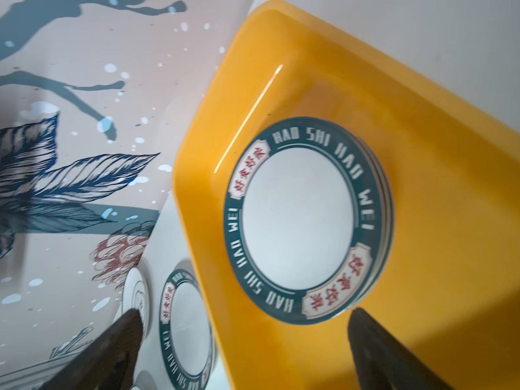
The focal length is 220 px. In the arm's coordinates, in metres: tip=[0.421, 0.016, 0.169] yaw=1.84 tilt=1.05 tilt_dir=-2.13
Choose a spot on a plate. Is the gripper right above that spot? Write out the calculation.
Plate: at (309, 212)
Going straight down, the gripper lands at: (356, 287)
Gap right in the picture ≈ -0.039 m
Gap up in the picture ≈ 0.058 m
Picture right, in the arm's axes = (cos(yaw), sin(yaw)) = (cos(1.84), sin(1.84)) = (-0.266, 0.964)
Picture up, in the arm's axes = (-sin(yaw), cos(yaw)) = (-0.964, -0.266)
Move = gap right × picture right + gap up × picture up = -0.039 × (-0.266, 0.964) + 0.058 × (-0.964, -0.266) = (-0.046, -0.053) m
Goal = tip + move = (0.421, 0.016) + (-0.046, -0.053) = (0.375, -0.037) m
Length of the move = √((-0.046)² + (-0.053)²) = 0.070 m
Lined up (within 0.02 m)? 0.070 ≥ 0.02, so no
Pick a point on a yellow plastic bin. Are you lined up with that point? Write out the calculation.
Yellow plastic bin: at (464, 296)
Going straight down, the gripper lands at: (356, 287)
Gap right in the picture ≈ 0.054 m
Gap up in the picture ≈ -0.003 m
Picture right, in the arm's axes = (cos(yaw), sin(yaw)) = (cos(1.84), sin(1.84)) = (-0.266, 0.964)
Picture up, in the arm's axes = (-sin(yaw), cos(yaw)) = (-0.964, -0.266)
Move = gap right × picture right + gap up × picture up = 0.054 × (-0.266, 0.964) + (-0.003) × (-0.964, -0.266) = (-0.011, 0.053) m
Goal = tip + move = (0.421, 0.016) + (-0.011, 0.053) = (0.410, 0.069) m
Length of the move = √((-0.011)² + 0.053²) = 0.054 m
Lined up (within 0.02 m)? 0.054 ≥ 0.02, so no
